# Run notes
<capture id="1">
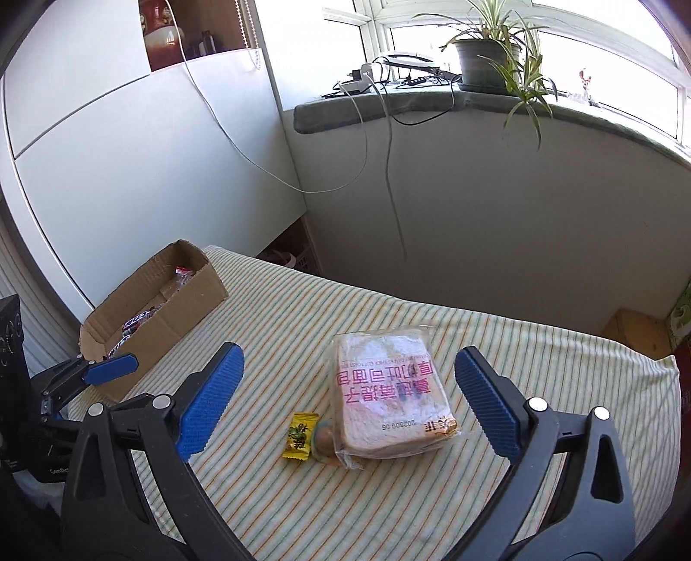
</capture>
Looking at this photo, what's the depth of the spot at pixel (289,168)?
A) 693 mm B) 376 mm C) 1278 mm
A
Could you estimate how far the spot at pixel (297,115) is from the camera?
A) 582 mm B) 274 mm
A
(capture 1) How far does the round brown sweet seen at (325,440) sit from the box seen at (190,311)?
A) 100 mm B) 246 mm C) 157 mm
B
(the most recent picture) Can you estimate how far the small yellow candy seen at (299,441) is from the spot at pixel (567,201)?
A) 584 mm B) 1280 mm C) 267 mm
A
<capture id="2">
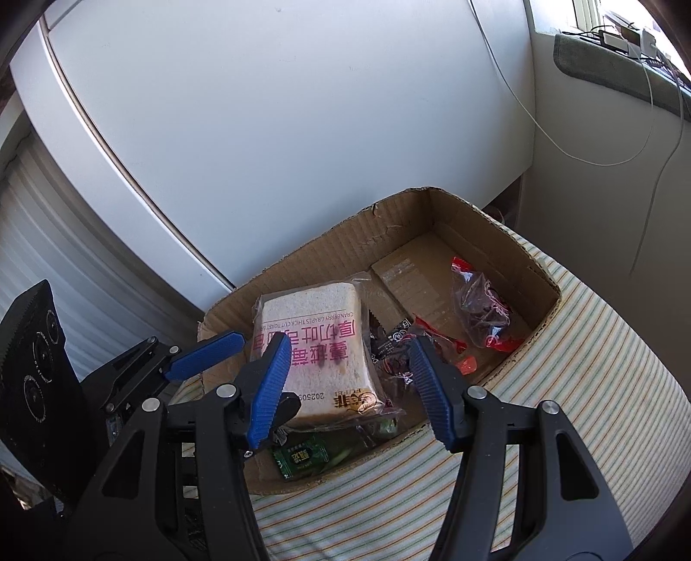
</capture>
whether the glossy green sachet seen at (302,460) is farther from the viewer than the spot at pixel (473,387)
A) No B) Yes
B
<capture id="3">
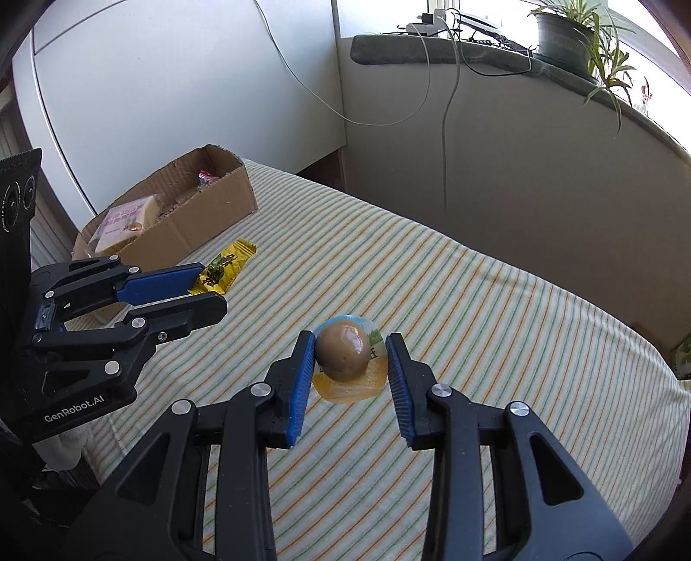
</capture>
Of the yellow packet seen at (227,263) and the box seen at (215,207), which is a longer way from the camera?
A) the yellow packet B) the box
B
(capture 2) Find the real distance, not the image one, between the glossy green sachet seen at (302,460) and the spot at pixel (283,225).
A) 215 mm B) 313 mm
A
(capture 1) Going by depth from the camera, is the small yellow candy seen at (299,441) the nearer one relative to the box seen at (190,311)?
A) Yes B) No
A
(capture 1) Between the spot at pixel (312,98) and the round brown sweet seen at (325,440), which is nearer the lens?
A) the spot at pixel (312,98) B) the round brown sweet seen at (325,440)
B
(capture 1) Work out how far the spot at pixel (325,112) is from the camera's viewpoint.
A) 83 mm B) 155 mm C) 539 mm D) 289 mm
C
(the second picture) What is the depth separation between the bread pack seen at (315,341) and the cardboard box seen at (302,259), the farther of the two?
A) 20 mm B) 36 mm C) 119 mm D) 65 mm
D
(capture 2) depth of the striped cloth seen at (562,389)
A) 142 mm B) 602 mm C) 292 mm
A
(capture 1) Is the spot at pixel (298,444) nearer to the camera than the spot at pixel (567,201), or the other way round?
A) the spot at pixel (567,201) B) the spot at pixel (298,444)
B
